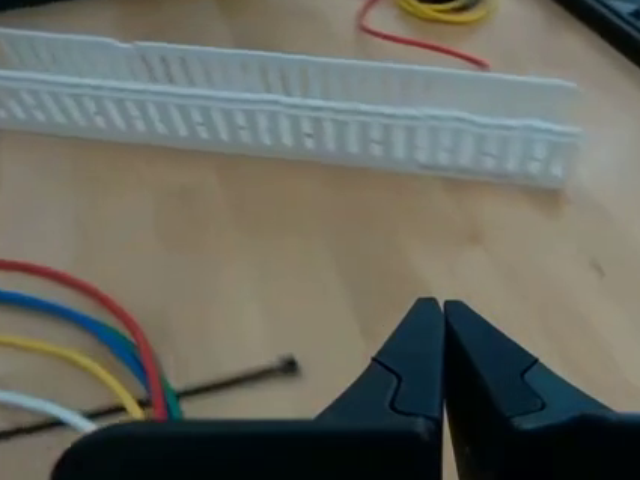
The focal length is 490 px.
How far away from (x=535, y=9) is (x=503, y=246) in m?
0.289

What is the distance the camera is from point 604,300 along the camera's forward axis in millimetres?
246

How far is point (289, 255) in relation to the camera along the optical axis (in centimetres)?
28.4

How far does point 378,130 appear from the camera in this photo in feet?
0.961

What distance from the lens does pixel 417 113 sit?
0.278m

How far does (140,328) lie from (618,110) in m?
0.352

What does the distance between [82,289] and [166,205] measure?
0.224ft

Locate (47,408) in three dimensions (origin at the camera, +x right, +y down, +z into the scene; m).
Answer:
(-0.122, 0.076, 0.239)

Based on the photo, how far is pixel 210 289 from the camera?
0.275m

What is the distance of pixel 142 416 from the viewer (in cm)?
22.7

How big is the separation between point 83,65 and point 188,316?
0.711ft

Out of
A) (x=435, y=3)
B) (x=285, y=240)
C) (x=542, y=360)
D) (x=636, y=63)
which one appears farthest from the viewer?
(x=435, y=3)

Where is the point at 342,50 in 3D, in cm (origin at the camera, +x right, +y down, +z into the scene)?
(2.0, -16.0, 41.0)

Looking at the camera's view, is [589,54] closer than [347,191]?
No

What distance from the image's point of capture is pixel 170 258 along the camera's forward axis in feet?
0.951

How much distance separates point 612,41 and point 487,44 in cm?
10.7

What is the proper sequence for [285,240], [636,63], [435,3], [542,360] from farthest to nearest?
[435,3] → [636,63] → [285,240] → [542,360]

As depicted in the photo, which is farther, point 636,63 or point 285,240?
point 636,63

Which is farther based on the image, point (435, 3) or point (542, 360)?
point (435, 3)

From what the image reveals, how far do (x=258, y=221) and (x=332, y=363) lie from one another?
102mm

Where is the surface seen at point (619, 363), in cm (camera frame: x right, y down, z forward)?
(15.0, 6.2, 22.5)

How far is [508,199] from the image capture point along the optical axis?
29.3 centimetres

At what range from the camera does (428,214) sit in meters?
0.292
